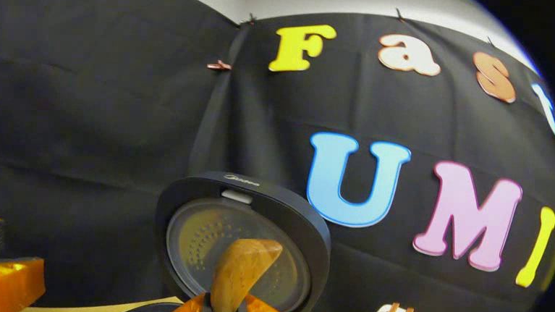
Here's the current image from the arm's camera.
Q1. Does the rice cooker lid seen at x=206, y=230 fall at a range of less than 3.6 inches from the camera? Return a boolean.
A1. False

Q2. Does point x=166, y=272 fall at a range of less than 7 inches from the camera? Return a boolean.
A2. False

Q3. Does point x=297, y=97 fall at a range of less than 10 inches from the camera? Return a boolean.
A3. False

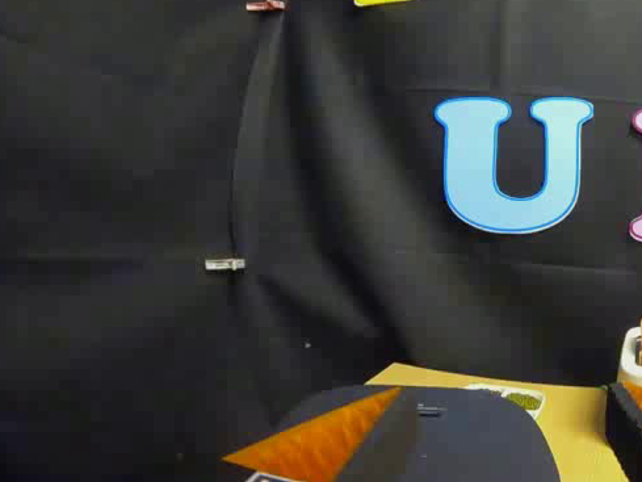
Q4. Does point x=470, y=166 fall at a range of less than 14 inches from the camera? Return a boolean.
A4. False

Q5. Does point x=570, y=46 fall at a range of less than 40 inches from the camera? Return a boolean.
A5. True

Q6. Does point x=583, y=364 fall at a range of less than 20 inches from the camera? Return a boolean.
A6. False

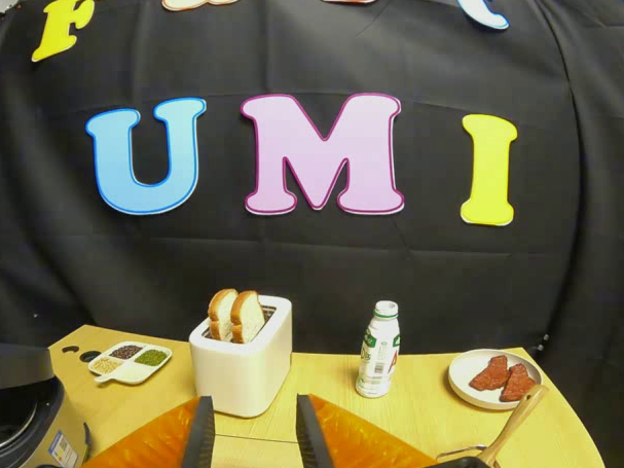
Q7. Does the white toaster seen at x=241, y=357 fall at a range of less than 40 inches from the camera? Return a boolean.
A7. True

Q8. Does the small bottle seen at x=377, y=365 fall at a range of less than 30 inches from the camera? Return a boolean.
A8. True

Q9. Does point x=234, y=457 fall at a range of less than 7 inches from the camera? Return a boolean.
A9. False

